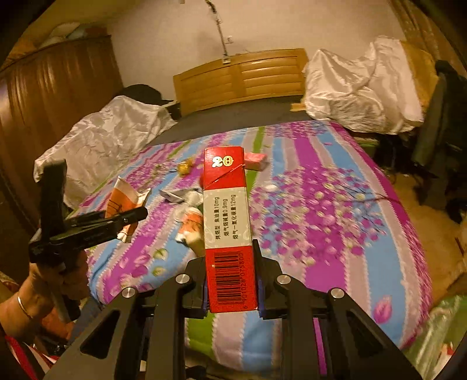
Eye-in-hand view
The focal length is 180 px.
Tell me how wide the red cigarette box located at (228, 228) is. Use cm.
2.2 centimetres.
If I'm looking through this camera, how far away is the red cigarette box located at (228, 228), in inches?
3.2 inches.
